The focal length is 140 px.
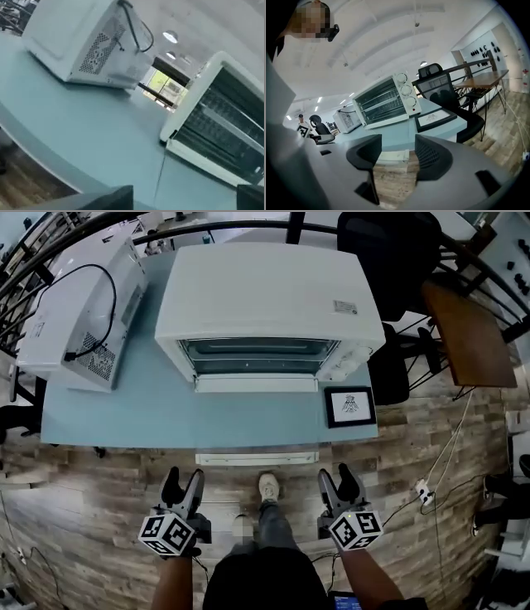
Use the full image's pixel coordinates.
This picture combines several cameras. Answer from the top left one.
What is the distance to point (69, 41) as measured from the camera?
32.6 centimetres

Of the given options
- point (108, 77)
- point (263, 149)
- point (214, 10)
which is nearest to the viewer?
point (263, 149)

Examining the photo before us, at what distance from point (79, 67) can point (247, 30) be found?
4.472 m

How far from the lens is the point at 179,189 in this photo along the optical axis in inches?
7.77

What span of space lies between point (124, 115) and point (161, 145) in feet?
0.430

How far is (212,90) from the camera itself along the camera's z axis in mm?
293

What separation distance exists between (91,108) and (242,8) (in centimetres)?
415.7

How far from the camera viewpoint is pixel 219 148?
32.0 cm

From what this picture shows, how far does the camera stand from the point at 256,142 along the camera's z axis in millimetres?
258

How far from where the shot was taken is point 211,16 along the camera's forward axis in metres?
3.425

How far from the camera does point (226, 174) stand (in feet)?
0.879

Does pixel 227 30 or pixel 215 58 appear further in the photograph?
pixel 227 30

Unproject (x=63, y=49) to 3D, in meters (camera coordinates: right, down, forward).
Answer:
(-0.163, -0.125, 0.332)

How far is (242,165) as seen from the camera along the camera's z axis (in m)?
0.299

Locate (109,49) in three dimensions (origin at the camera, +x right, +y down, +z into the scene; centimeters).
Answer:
(-6.6, -14.8, 39.2)

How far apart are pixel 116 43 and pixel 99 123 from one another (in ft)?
0.761

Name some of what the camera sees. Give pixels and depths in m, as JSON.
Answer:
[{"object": "oven", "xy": [233, 125], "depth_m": 0.275}]
